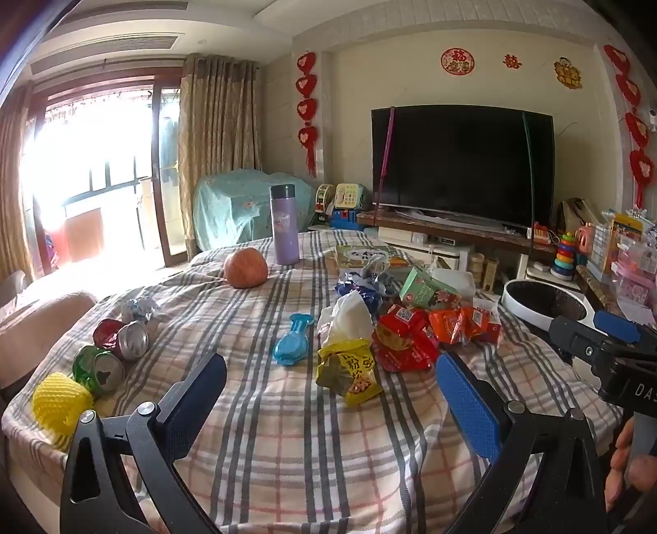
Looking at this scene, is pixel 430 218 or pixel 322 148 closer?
pixel 430 218

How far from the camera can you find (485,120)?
40.17 inches

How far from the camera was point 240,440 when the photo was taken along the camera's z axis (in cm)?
19.2

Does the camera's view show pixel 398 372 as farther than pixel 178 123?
No

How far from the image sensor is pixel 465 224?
1.318 metres

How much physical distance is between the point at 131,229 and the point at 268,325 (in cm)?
359.4

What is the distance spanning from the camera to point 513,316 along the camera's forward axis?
34.4 centimetres

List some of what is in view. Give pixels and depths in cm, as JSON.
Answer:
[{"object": "yellow wrapper", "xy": [349, 372], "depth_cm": 23.9}, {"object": "cloth", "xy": [288, 444], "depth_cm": 19.3}]

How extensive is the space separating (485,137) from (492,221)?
0.503m

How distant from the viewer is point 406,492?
140 mm

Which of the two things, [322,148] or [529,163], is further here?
[322,148]

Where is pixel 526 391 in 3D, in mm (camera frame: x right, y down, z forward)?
(232, 132, 215)

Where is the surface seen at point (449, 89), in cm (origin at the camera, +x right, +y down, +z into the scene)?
(79.6, -131.7, 121.6)

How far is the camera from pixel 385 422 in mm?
212

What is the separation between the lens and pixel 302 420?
0.713 ft

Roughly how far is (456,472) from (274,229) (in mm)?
583

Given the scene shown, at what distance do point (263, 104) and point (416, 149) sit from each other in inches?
77.73

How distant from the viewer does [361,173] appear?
1.915 m
